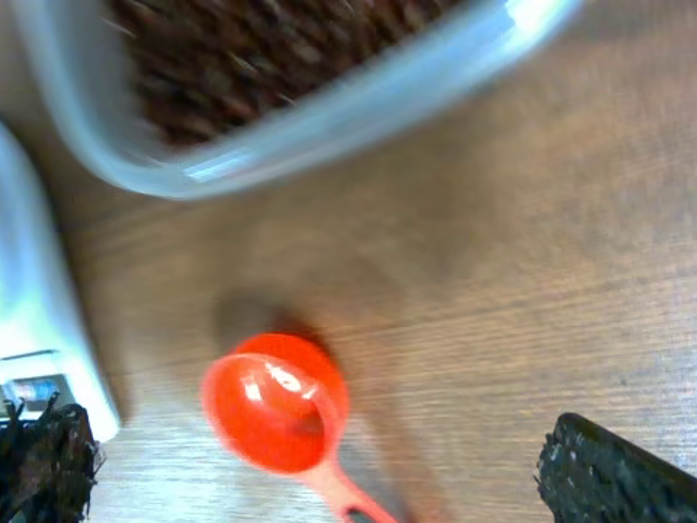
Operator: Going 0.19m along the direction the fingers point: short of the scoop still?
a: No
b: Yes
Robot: a
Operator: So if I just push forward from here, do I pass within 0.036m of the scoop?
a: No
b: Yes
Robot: a
